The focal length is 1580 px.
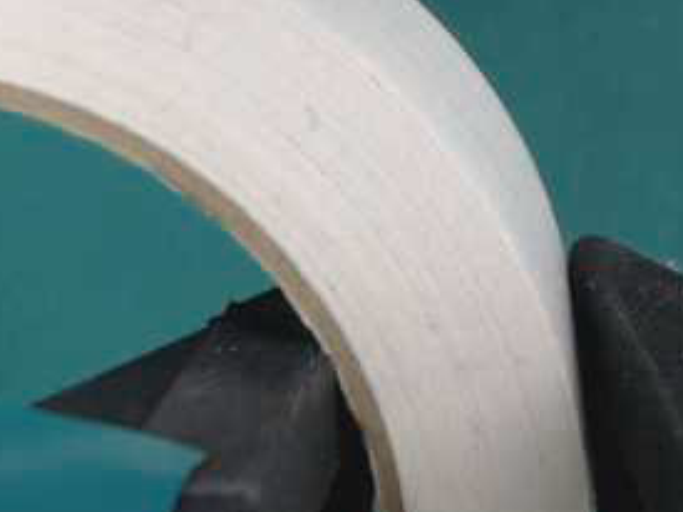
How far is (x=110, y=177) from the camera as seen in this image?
1.085 ft

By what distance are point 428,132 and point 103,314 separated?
23.0cm

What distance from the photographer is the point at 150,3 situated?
0.110 meters

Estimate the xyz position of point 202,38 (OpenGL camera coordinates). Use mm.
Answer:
(-10, 15, -111)

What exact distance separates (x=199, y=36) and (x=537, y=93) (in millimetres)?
217

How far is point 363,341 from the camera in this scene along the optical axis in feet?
0.383

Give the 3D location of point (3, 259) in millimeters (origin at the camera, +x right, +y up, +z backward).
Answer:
(-71, -1, -335)

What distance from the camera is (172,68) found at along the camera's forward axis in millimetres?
111

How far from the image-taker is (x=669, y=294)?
125mm

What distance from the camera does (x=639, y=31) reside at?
1.042 ft

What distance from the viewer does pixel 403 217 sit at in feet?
0.376

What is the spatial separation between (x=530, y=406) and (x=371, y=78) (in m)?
0.028

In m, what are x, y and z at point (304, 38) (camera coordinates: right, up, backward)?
(-0.003, 0.015, -0.111)

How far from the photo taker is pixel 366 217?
11.4cm

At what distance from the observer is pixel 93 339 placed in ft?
1.103
